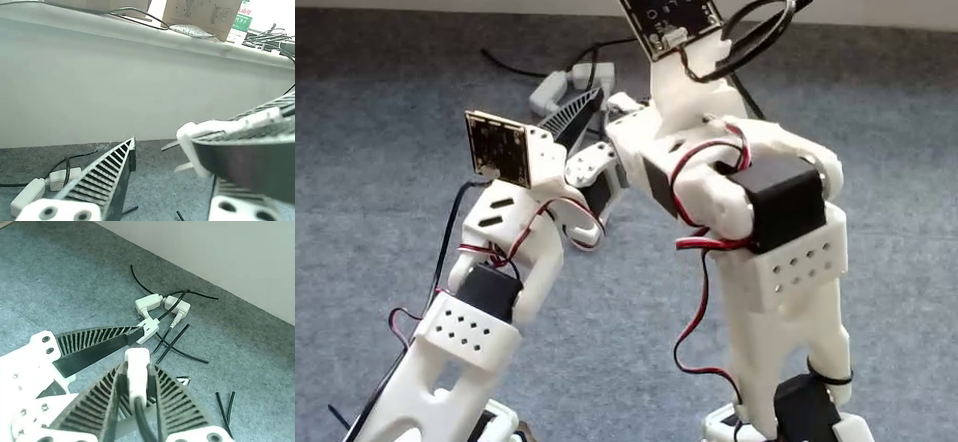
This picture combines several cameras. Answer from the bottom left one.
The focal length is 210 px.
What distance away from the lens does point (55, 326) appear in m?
0.396

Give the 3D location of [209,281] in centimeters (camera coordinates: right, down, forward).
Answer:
(13.3, -11.8, 49.3)

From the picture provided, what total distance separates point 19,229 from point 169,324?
43.5 cm

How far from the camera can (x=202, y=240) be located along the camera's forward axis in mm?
421

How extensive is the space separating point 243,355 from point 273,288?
149 mm

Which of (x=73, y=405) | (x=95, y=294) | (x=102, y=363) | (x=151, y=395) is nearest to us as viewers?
(x=73, y=405)

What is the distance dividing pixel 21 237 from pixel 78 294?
8.76 inches

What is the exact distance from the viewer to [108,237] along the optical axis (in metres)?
0.524

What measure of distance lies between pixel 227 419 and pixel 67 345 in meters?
0.303

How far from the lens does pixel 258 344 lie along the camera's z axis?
43.0 cm

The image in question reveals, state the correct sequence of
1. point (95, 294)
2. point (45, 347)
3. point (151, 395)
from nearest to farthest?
point (151, 395) < point (45, 347) < point (95, 294)

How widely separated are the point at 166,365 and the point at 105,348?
0.216 metres

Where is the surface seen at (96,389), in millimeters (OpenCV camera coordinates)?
(-27, 28, 100)

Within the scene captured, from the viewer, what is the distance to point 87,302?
430 mm

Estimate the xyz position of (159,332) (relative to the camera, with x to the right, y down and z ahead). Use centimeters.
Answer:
(1.2, 0.1, 41.7)

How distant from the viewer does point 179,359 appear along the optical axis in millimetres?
395

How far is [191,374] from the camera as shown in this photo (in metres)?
0.383

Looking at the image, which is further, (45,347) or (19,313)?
(19,313)

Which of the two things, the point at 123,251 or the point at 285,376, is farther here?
the point at 123,251

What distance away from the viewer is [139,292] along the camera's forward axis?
1.498ft

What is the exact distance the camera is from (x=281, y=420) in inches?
14.34

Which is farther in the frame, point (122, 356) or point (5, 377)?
point (122, 356)

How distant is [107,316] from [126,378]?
1.057 feet
